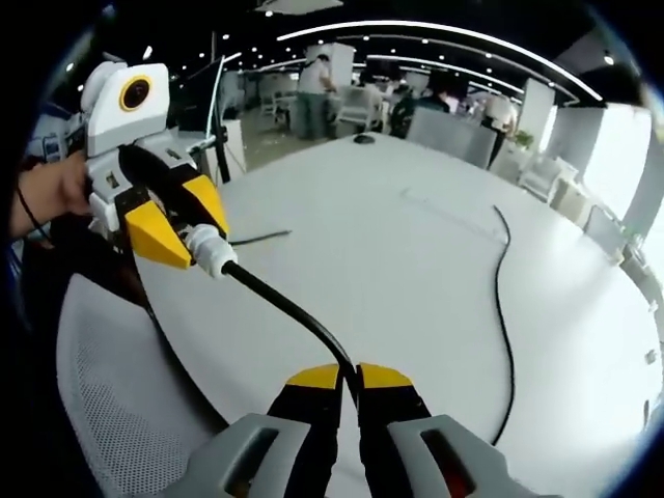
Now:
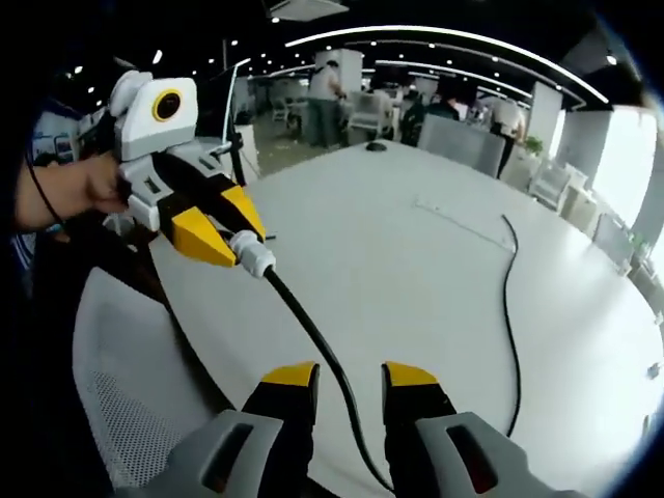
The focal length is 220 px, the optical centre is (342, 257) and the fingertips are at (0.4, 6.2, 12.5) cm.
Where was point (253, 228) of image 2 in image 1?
[214, 222]
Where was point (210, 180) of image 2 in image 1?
[173, 170]
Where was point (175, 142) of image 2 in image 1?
[144, 133]
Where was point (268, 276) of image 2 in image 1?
[234, 274]
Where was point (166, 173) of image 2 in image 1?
[129, 167]
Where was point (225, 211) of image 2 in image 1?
[186, 204]
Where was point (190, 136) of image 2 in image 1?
[160, 126]
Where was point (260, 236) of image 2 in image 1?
[223, 230]
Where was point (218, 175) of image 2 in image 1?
[183, 166]
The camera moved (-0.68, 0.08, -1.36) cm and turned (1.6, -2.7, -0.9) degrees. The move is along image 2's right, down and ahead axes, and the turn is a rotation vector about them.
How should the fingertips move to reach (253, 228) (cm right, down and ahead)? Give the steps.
Same point in image 1: (214, 222)
Lens distortion: too large to triangulate
Depth by eye ≈ 14.0 cm
Right of the camera ≈ -6.0 cm
Down from the camera ≈ -2.0 cm
From the fingertips = (right, down, depth) − fingertips = (-6.0, -2.0, 14.0) − (0.4, 6.2, 12.5) = (-6.4, -8.2, 1.5) cm
Between the fingers? no
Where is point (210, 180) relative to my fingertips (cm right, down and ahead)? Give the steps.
Same point in image 1: (173, 170)
Lens distortion: too large to triangulate
Depth by eye ≈ 13.9 cm
Right of the camera ≈ -10.1 cm
Down from the camera ≈ -6.0 cm
From the fingertips = (right, down, depth) − fingertips = (-10.1, -6.0, 13.9) − (0.4, 6.2, 12.5) = (-10.5, -12.2, 1.4) cm
Between the fingers? no
